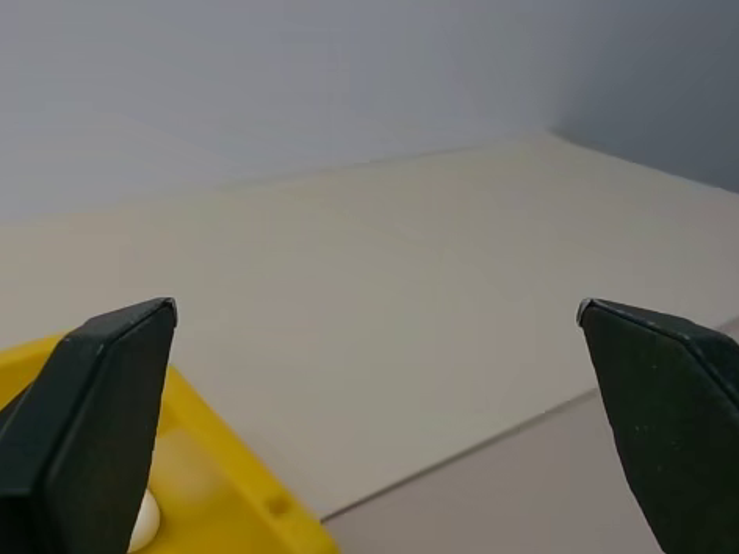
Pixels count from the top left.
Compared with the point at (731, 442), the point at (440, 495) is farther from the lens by 19.3 cm.
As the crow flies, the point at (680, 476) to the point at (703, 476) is 0.5 cm.
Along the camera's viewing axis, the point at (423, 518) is 25.1 cm out.
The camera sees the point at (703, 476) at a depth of 7.5 cm.
